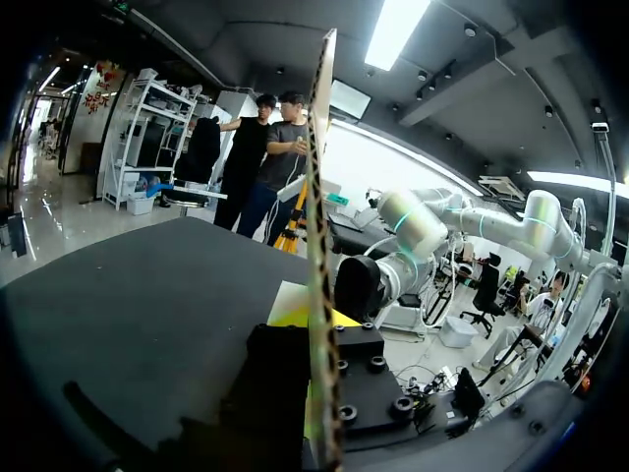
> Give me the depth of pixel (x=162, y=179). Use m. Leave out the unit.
2.738
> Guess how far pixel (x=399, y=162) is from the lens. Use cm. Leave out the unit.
461.3
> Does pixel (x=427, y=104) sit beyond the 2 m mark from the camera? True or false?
true
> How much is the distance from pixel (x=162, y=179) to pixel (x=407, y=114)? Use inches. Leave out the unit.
186.3
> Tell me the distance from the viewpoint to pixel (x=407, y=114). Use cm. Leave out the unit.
343.6
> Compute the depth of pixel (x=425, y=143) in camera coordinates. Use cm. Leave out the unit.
410.4
